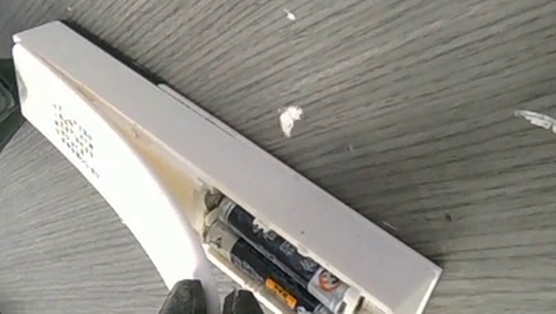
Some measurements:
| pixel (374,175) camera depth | 160 millimeters |
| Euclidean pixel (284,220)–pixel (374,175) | 24 millimeters |
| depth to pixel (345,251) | 157 millimeters |
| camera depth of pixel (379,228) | 163 millimeters |
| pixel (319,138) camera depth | 168 millimeters |
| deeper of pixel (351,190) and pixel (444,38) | pixel (351,190) |
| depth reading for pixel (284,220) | 163 millimeters |
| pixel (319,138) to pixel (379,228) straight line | 27 millimeters |
